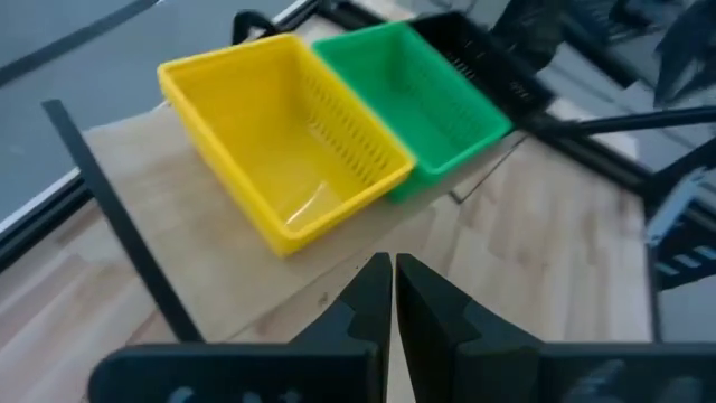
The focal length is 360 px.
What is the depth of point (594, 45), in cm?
85.6
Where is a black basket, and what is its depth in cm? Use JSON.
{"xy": [496, 72], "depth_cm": 40.3}
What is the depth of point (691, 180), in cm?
61.5
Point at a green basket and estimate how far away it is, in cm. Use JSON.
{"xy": [439, 113], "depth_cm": 35.2}
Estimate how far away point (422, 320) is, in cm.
7.4
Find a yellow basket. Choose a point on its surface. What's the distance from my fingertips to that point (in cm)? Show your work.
Where the fingertips would meet: pixel (394, 268), depth ≈ 11.0 cm
Yellow basket: pixel (304, 156), depth ≈ 31.7 cm
Forward = object depth − fingertip depth = 31.7 − 11.0 = 20.7 cm
Right of the fingertips ≈ -5.9 cm
Down from the fingertips ≈ -6.2 cm
Total distance = √(forward² + right² + down²) = √(20.7² + (-5.9)² + (-6.2)²) = 22.4 cm
